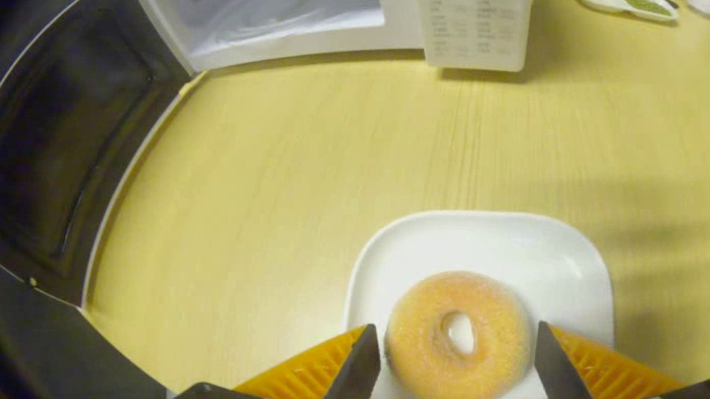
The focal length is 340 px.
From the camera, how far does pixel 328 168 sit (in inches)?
9.77

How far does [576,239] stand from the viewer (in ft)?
0.491

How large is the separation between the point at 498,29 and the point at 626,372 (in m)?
0.246

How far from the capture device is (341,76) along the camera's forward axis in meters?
0.306

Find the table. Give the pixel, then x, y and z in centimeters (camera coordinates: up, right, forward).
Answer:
(670, 161), at (3.3, 21.9, 14.7)

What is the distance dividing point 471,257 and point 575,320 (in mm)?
72

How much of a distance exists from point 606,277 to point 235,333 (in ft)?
0.804

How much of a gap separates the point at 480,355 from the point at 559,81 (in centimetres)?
24.5

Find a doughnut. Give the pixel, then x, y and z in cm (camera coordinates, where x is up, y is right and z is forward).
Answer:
(456, 340), at (-8.0, 4.6, 14.2)

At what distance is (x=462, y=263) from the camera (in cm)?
17.2

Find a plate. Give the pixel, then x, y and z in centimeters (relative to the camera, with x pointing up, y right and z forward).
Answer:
(517,261), at (-4.0, 8.8, 16.0)

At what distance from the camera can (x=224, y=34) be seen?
1.201ft

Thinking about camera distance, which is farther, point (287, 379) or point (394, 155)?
point (394, 155)

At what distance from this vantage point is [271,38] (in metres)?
0.318

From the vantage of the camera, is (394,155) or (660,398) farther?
(394,155)

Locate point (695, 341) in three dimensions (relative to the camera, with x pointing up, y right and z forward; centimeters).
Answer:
(-10.0, 18.4, 8.9)

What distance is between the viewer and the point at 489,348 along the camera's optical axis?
0.128 metres

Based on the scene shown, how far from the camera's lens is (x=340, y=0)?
1.039 ft

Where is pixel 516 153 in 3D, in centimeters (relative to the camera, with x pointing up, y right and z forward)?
(3.7, 10.8, 19.8)

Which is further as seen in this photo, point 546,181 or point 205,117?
point 205,117
